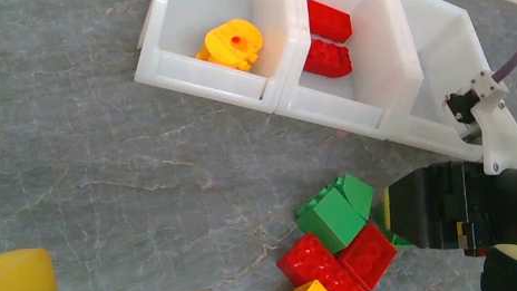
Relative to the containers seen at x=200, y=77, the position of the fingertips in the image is lower.
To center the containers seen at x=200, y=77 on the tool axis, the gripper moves 0.053 m to the left and 0.060 m down.
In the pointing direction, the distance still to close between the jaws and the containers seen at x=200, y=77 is 0.258 m.
